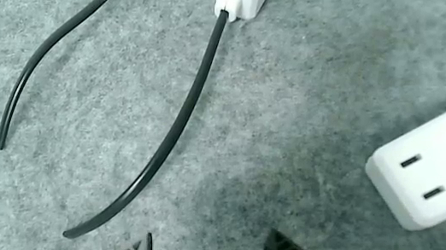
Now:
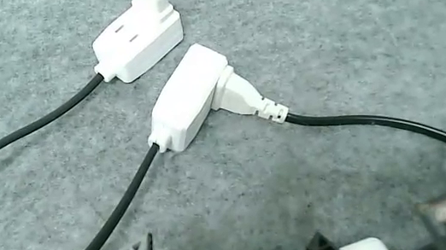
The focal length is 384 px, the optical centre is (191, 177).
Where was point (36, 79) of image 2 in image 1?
out of view
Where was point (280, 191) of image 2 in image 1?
[378, 49]
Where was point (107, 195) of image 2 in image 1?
[175, 80]
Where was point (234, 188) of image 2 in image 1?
[320, 53]
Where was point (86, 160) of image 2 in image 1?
[146, 46]
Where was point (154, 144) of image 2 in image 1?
[222, 12]
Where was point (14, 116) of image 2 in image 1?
[60, 8]
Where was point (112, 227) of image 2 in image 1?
[188, 112]
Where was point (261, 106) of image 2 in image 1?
out of view
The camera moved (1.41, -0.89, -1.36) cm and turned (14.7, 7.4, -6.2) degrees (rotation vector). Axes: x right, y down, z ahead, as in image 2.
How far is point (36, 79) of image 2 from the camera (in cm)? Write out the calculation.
Same point in image 1: out of view, so can't triangulate
Depth by eye: about 23.9 cm
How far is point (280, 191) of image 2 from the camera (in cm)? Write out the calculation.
Same point in image 1: (378, 49)
Lens distortion: small
Corrected for the turn = (378, 49) rotated by (-14.7, -7.4, 6.2) degrees = (320, 172)
Disparity in x = 320 - 280 = 40 px
Pixels from centre = 320 - 191 = 129 px
Depth = (focal length * move right - pixels from centre * move ahead) / disparity = (384 * 1.41 - 129 * (-1.36)) / 40 = (541.44 - (-175.44)) / 40 = 716.88 / 40 = 17.9 cm
